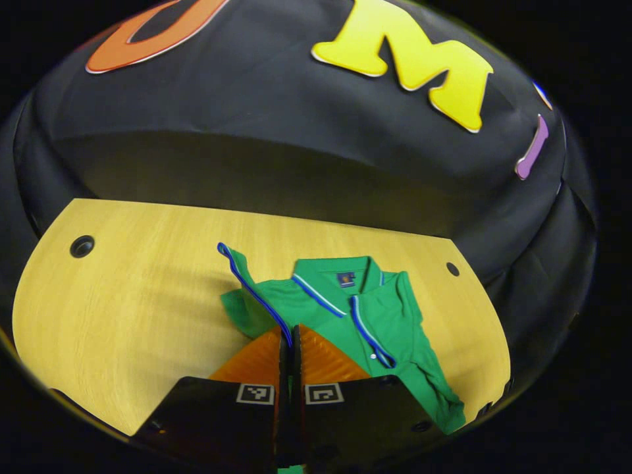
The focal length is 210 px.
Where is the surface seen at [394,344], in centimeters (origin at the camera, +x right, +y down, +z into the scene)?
(11.8, 17.3, 25.3)

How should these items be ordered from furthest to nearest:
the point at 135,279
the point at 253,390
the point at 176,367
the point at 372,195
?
the point at 372,195 > the point at 135,279 > the point at 176,367 > the point at 253,390

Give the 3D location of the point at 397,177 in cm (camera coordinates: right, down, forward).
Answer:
(15.6, -12.6, 36.2)

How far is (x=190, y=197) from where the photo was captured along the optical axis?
314 mm

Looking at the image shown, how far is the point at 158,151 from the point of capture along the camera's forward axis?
8.98 inches

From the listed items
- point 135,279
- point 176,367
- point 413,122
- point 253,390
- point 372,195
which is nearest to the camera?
point 253,390

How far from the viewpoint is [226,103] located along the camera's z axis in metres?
0.209

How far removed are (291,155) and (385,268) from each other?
0.909 ft

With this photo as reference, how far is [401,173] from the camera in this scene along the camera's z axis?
1.169 ft

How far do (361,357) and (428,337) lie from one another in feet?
0.447

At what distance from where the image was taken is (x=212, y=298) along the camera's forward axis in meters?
0.228

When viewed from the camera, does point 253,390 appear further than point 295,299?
No

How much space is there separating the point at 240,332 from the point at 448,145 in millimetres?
491

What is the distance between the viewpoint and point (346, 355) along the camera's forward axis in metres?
0.100

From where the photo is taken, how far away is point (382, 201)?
1.339 feet

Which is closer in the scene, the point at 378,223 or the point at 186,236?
the point at 186,236

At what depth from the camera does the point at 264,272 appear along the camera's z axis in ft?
0.944

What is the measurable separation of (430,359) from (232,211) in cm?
44.3

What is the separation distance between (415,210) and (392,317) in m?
0.285

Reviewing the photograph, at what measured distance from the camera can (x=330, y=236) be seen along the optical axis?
398 mm

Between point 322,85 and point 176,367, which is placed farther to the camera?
point 322,85

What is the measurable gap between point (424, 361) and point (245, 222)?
392 millimetres

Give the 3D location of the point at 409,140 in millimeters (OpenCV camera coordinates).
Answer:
(164, -186, 302)
